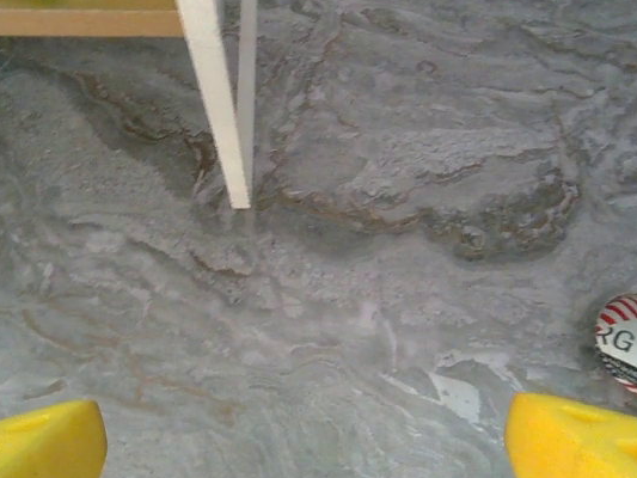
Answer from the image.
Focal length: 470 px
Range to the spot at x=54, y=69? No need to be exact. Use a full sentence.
The depth of the spot at x=54, y=69 is 33 cm.
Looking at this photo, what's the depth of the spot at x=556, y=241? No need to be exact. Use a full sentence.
The range from the camera to the spot at x=556, y=241 is 31 cm.
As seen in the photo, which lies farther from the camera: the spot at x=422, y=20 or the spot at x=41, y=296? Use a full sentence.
Out of the spot at x=422, y=20 and the spot at x=41, y=296, the one further from the camera is the spot at x=422, y=20.
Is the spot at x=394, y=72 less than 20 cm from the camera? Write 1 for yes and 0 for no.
0
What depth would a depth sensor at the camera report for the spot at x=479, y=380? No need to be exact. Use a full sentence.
Seen from the camera, the spot at x=479, y=380 lies at a depth of 28 cm.
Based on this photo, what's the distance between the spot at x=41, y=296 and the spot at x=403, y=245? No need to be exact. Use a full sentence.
Going straight from the spot at x=41, y=296 to the spot at x=403, y=245 covers 23 cm.
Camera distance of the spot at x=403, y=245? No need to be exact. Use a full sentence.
The camera is separated from the spot at x=403, y=245 by 30 cm.
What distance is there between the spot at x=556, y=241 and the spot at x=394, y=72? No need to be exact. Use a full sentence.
A string stretched from the spot at x=556, y=241 to the spot at x=394, y=72 would measure 17 cm.
